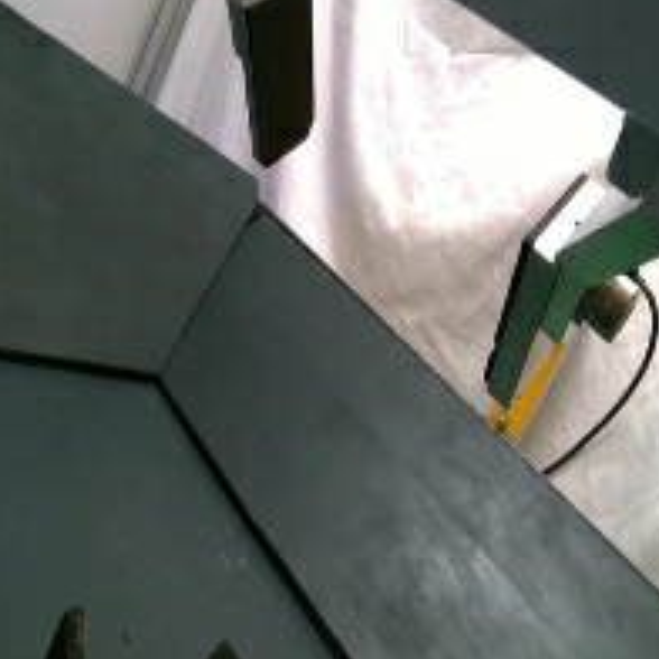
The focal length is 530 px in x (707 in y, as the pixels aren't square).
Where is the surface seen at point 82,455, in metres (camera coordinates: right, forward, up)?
(-0.172, 0.371, -0.066)

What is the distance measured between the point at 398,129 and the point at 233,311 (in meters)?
0.290

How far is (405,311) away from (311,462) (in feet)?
0.757

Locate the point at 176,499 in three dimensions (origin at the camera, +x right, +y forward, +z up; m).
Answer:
(-0.115, 0.399, -0.096)

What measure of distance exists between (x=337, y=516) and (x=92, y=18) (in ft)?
2.506

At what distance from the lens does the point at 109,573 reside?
0.308 metres

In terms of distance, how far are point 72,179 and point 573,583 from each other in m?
0.470

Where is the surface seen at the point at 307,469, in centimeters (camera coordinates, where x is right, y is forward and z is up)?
(-1.8, 44.3, -8.8)

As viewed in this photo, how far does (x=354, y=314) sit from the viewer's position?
0.542m

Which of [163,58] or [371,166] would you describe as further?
[163,58]

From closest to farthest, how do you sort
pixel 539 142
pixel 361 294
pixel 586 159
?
pixel 586 159 → pixel 539 142 → pixel 361 294

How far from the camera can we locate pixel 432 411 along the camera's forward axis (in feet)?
1.554

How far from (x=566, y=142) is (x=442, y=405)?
26.5 cm

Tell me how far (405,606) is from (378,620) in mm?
21

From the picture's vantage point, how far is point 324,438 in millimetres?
459

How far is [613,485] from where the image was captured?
1.505 ft

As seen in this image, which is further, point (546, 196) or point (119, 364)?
point (546, 196)

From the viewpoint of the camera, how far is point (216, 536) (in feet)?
1.296

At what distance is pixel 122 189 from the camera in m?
0.491

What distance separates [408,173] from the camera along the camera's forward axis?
65.6 cm

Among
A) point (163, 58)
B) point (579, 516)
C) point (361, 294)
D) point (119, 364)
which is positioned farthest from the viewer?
point (163, 58)

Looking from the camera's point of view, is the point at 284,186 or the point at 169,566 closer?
the point at 169,566

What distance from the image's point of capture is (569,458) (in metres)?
0.516
